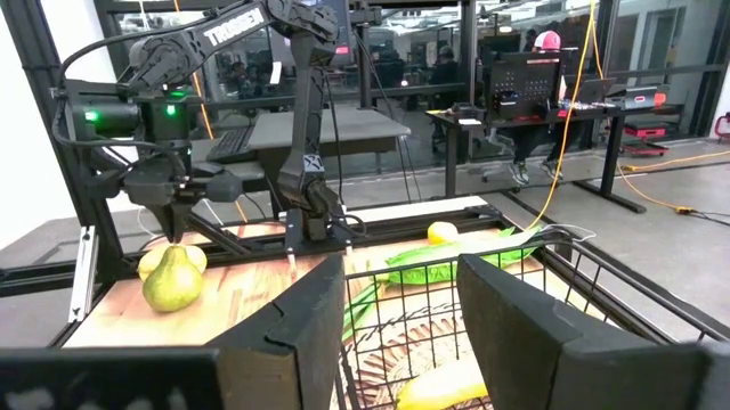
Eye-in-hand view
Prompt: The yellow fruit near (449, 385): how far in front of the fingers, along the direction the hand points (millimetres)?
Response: Still 174 mm.

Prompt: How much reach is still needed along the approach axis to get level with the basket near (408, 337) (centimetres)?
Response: Around 27.8 cm to go.

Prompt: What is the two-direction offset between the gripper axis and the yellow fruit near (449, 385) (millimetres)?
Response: Move the gripper 64 mm to the right and 232 mm down.

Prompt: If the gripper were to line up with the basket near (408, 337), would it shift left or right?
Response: Right.

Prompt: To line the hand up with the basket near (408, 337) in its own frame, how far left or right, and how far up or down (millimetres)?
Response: The alignment correction needed for the basket near (408, 337) in the end effector's frame is 35 mm to the right and 263 mm down.

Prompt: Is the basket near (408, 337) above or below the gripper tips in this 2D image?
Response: In the 2D image, the basket near (408, 337) is below the gripper tips.

